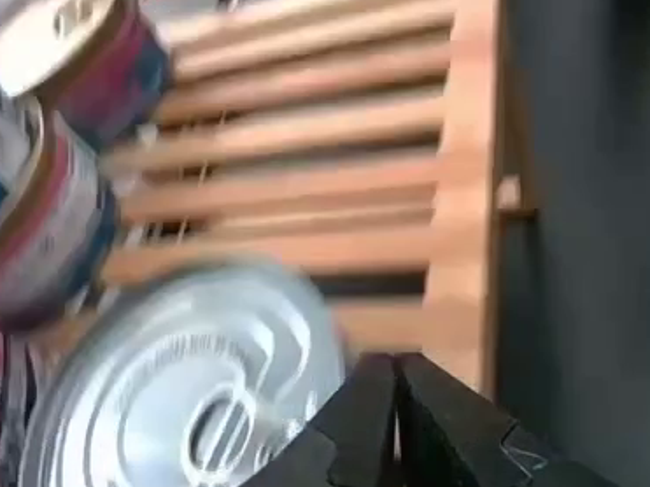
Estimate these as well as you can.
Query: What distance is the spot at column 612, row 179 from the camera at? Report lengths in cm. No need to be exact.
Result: 34 centimetres
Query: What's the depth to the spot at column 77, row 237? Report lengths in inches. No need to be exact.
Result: 8 inches
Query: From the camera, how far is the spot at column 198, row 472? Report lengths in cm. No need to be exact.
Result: 12 centimetres
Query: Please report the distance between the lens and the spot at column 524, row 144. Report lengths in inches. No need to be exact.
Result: 12 inches
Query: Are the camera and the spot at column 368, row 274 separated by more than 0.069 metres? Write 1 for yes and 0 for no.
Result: 1
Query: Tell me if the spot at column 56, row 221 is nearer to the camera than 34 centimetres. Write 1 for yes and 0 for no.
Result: 1
